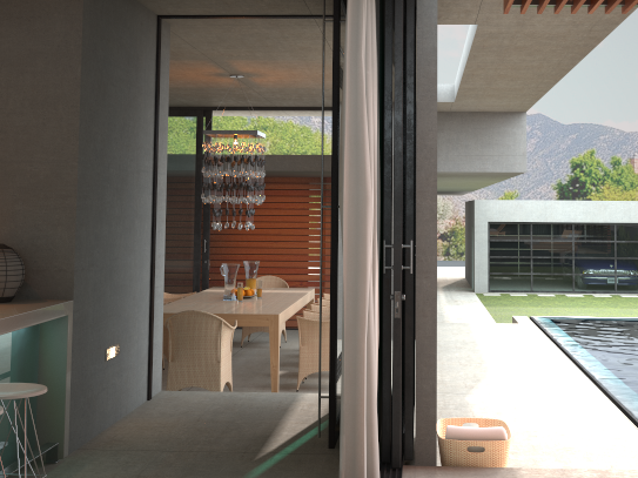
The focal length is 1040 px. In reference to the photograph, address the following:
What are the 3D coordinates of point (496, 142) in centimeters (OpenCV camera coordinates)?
(269, -146, 1560)

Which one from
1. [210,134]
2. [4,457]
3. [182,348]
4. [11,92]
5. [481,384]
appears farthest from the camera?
[210,134]

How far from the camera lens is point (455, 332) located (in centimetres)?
1523

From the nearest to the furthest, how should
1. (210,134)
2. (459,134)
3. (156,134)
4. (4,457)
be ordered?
(4,457) < (156,134) < (210,134) < (459,134)

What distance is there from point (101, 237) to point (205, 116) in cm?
878

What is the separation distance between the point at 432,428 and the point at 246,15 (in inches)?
140

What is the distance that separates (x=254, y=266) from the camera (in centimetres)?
5176

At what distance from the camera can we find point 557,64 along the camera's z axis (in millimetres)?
10383

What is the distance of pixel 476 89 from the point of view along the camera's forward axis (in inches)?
502

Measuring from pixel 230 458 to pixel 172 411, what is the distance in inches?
59.6

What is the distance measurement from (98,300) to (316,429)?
5.46ft

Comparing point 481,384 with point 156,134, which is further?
point 481,384

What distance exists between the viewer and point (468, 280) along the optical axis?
1402 inches

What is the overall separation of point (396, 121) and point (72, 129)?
197 cm

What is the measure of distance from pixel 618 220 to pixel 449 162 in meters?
16.7

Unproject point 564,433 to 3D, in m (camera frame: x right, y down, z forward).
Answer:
(1.96, 1.54, 8.44)

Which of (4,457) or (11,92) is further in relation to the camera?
(11,92)

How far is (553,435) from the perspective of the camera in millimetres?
8391

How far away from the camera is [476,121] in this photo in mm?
15623

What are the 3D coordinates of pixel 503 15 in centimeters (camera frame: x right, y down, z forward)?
(142, -171, 781)

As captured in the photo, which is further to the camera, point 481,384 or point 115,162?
point 481,384

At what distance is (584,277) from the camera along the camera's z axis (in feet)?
102

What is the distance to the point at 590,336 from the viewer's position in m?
14.9
